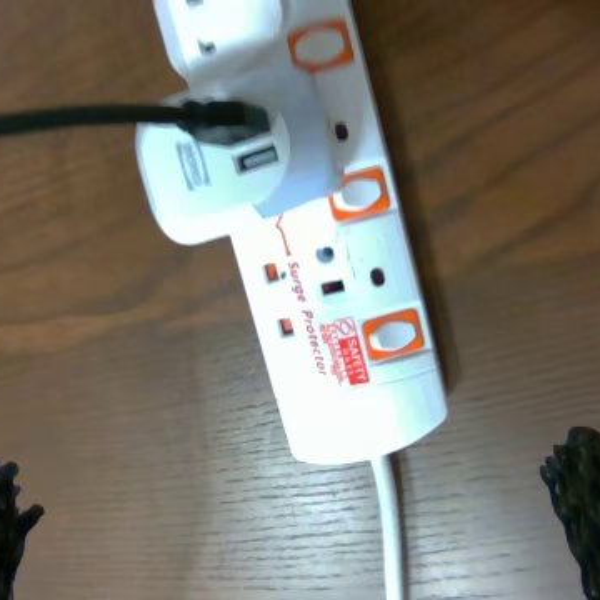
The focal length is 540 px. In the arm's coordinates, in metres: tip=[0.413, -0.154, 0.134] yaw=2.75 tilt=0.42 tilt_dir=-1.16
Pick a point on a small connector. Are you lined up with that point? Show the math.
Small connector: at (224, 124)
Going straight down, the gripper lands at: (360, 347)
Offset right in the picture ≈ -0.028 m
Offset up in the picture ≈ 0.073 m
Picture right, in the arm's axes = (cos(yaw), sin(yaw)) = (cos(2.75), sin(2.75)) = (-0.924, 0.382)
Picture up, in the arm's axes = (-sin(yaw), cos(yaw)) = (-0.382, -0.924)
Move = offset right · picture right + offset up · picture up = -0.028 · (-0.924, 0.382) + 0.073 · (-0.382, -0.924) = (-0.002, -0.078) m
Goal = tip + move = (0.413, -0.154) + (-0.002, -0.078) = (0.411, -0.232) m
Length of the move = √((-0.002)² + (-0.078)²) = 0.078 m
Lined up (within 0.02 m)? 0.078 ≥ 0.02, so no
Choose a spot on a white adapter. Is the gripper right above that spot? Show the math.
White adapter: at (290, 190)
Going straight down, the gripper lands at: (360, 347)
Offset right in the picture ≈ -0.018 m
Offset up in the picture ≈ 0.056 m
Picture right, in the arm's axes = (cos(yaw), sin(yaw)) = (cos(2.75), sin(2.75)) = (-0.924, 0.382)
Picture up, in the arm's axes = (-sin(yaw), cos(yaw)) = (-0.382, -0.924)
Move = offset right · picture right + offset up · picture up = -0.018 · (-0.924, 0.382) + 0.056 · (-0.382, -0.924) = (-0.005, -0.059) m
Goal = tip + move = (0.413, -0.154) + (-0.005, -0.059) = (0.408, -0.213) m
Length of the move = √((-0.005)² + (-0.059)²) = 0.059 m
Lined up (within 0.02 m)? 0.059 ≥ 0.02, so no
